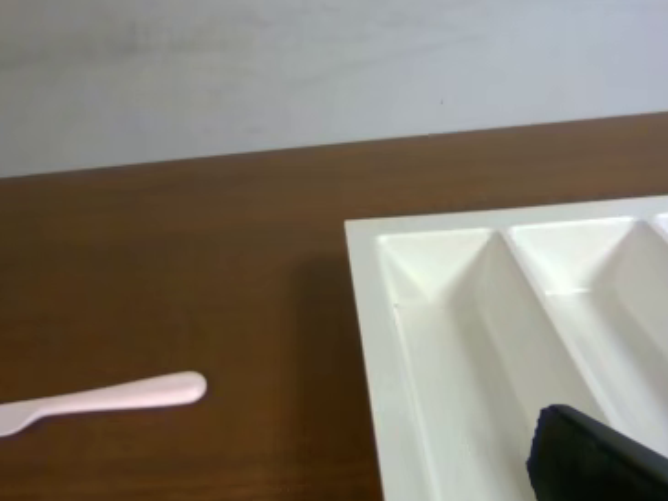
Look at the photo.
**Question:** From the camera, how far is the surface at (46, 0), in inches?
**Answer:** 19.8

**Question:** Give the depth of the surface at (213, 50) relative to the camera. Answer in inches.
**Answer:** 21.4

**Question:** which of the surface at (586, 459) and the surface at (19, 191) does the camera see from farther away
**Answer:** surface at (19, 191)

